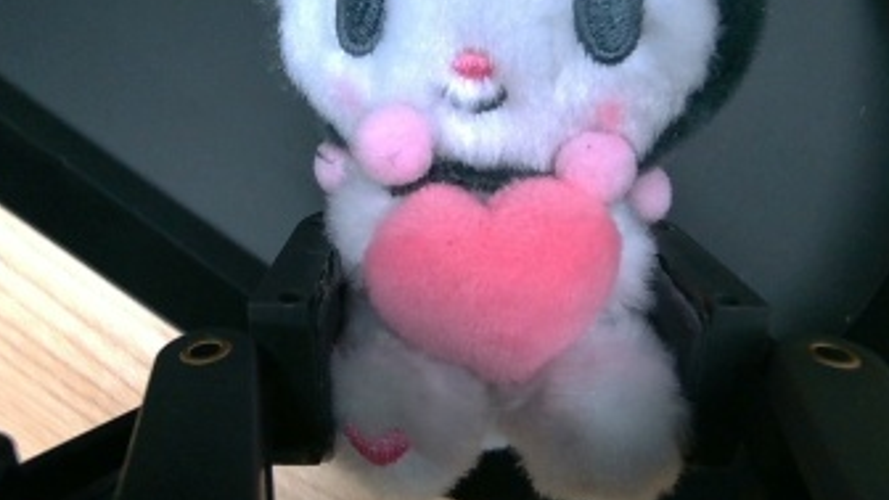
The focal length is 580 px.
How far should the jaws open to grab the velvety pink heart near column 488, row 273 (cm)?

2.8 cm

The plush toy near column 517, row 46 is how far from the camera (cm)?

6.4 cm

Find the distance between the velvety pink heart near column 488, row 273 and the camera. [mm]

65 mm

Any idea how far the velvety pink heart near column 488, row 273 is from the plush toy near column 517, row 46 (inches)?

1.0 in

